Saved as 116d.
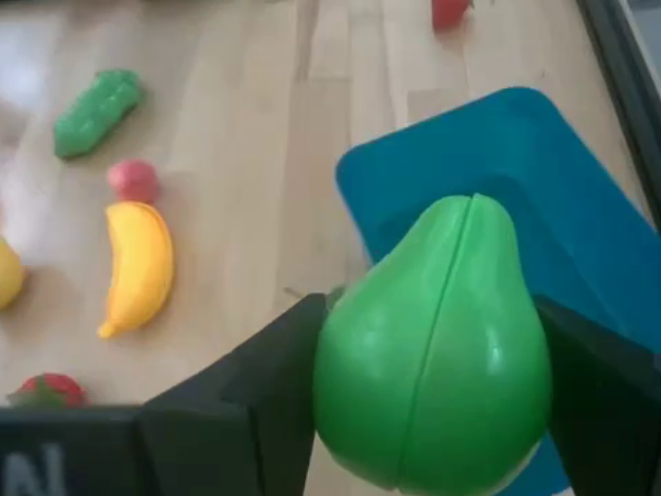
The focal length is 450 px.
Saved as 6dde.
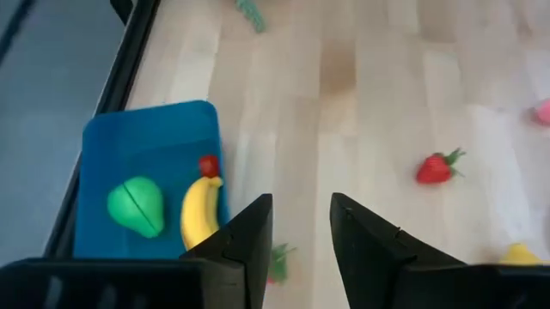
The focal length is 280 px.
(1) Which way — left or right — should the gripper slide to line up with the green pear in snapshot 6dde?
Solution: left
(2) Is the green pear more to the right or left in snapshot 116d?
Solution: right
